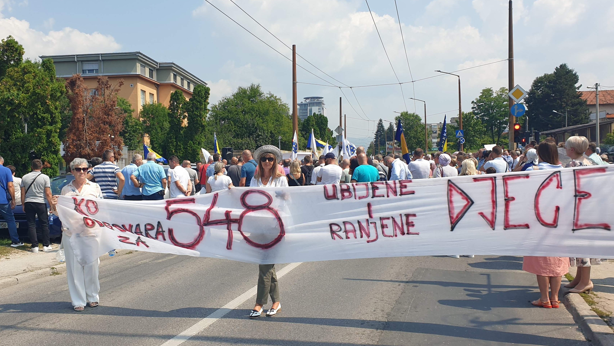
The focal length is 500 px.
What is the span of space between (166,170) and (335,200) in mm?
9821

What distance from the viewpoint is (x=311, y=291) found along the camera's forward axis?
6.50 metres

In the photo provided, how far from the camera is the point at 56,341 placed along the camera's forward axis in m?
4.81

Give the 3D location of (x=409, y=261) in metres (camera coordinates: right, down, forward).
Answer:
(1.75, 1.49, 8.51)

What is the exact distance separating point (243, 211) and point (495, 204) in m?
2.69

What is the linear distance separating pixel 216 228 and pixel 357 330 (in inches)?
75.8

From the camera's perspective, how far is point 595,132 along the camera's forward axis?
61.3 meters

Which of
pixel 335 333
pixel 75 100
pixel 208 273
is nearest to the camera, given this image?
pixel 335 333

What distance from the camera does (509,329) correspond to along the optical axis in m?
5.05

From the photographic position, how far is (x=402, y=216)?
212 inches

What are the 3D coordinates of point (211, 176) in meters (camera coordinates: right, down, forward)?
(-2.05, 0.08, 10.73)

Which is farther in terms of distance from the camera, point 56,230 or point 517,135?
point 517,135

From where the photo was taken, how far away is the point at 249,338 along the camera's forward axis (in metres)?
4.78

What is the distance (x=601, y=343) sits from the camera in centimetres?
449

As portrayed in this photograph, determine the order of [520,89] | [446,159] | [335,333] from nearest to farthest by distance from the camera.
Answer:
[335,333] < [446,159] < [520,89]

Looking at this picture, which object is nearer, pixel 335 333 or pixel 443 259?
pixel 335 333

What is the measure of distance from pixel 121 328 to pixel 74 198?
5.66ft

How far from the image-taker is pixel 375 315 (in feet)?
18.0

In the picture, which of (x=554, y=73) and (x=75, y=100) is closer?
(x=75, y=100)

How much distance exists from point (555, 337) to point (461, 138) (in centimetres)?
3114

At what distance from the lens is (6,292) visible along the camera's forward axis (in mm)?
6919

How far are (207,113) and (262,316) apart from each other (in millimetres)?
44345

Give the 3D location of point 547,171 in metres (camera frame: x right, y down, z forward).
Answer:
(2.44, -0.01, 5.09)
